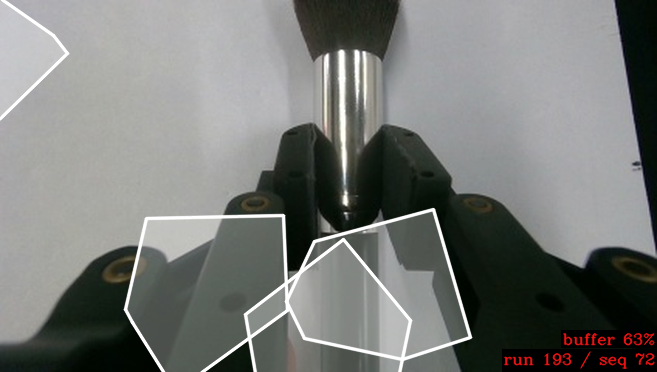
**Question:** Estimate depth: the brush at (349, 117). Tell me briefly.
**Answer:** Approximately 93 mm.

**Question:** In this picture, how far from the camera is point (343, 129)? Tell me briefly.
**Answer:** 93 mm.

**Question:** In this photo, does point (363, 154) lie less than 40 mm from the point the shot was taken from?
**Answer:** No

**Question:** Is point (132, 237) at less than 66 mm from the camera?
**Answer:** No

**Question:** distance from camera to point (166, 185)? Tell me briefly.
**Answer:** About 109 mm.

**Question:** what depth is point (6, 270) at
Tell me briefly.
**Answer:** Somewhere near 105 mm.

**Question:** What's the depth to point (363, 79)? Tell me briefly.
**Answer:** That's 95 mm.

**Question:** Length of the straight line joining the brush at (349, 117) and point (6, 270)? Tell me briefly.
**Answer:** Looks like 116 mm.

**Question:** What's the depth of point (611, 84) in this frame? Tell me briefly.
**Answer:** Maybe 119 mm.

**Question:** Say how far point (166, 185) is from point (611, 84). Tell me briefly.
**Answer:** approx 158 mm

